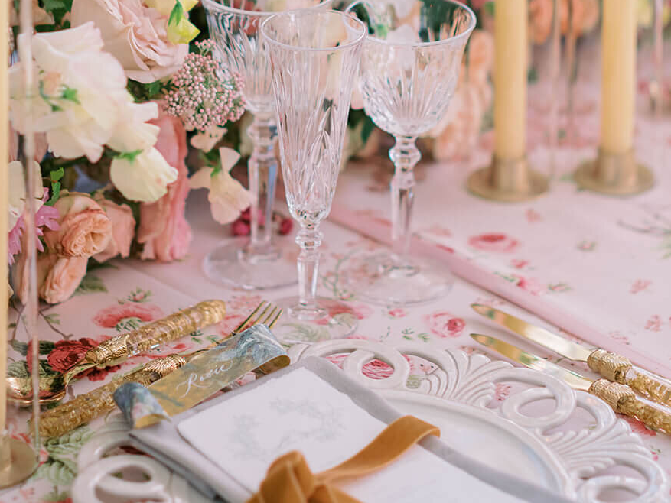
From where the picture was taken, the gold fork located at 142,375 is about 111 cm away.
The depth at the gold knife located at 627,403 is 110 cm.
